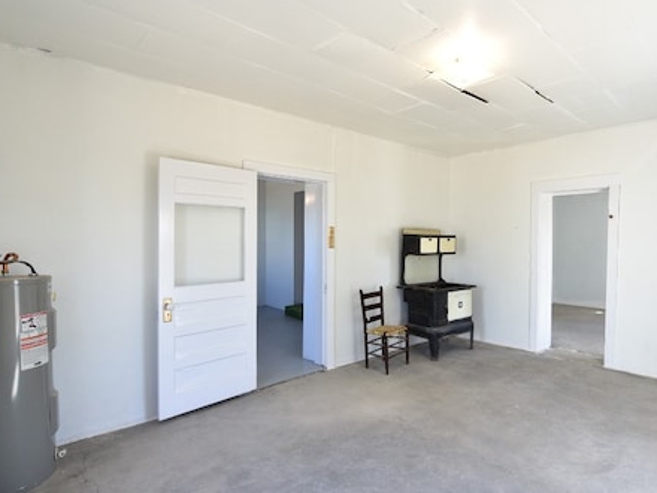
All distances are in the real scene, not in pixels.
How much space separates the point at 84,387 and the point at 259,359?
1.98 metres

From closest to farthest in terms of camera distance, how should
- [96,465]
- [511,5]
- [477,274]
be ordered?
[511,5] → [96,465] → [477,274]

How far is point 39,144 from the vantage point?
2.96m

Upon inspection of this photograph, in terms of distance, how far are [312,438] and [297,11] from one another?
9.02ft

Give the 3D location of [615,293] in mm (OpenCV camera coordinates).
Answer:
(3143, 517, 3973)

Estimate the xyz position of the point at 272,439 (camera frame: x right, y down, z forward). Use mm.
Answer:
(-366, 1358, 2940)

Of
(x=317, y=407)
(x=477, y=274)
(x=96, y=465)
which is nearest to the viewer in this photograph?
(x=96, y=465)

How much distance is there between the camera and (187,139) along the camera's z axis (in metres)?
3.50

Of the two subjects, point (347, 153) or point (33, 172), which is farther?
point (347, 153)

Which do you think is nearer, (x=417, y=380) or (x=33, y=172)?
(x=33, y=172)

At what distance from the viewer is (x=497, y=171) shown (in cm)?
508

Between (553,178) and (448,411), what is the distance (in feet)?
10.0

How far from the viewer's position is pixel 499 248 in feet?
16.7

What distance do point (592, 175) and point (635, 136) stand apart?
56 cm

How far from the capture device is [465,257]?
553cm

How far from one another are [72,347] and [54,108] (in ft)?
5.37

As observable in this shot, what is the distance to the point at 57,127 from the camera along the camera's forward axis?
9.90 ft

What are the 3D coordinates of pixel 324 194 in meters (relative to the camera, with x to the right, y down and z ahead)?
(-0.01, -0.56, 4.39)

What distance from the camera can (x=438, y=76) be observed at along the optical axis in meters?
2.93

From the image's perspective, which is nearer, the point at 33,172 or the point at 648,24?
the point at 648,24

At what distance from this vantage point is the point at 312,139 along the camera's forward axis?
4.23m

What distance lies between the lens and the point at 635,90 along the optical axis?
2940mm

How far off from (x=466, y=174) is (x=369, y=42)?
135 inches
